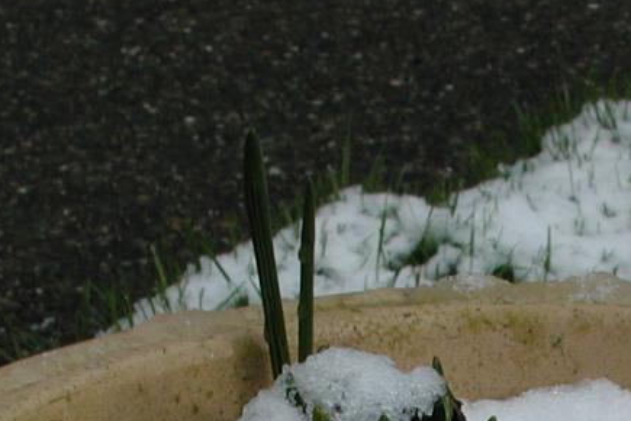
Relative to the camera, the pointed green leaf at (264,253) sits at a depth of 89.0 cm.
